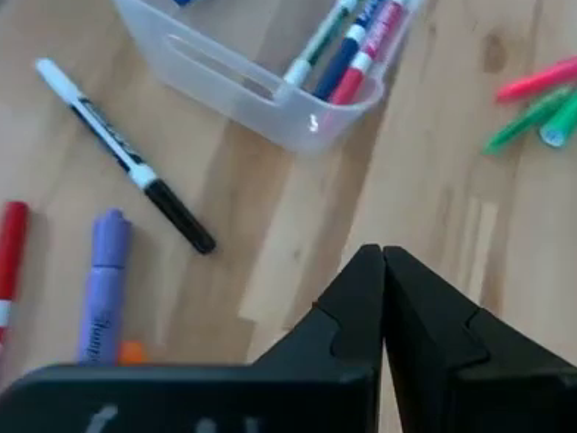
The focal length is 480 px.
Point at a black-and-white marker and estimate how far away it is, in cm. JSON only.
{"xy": [124, 159], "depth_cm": 24.6}
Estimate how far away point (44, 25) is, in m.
0.265
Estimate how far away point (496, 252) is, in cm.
29.7
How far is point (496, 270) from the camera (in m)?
0.293
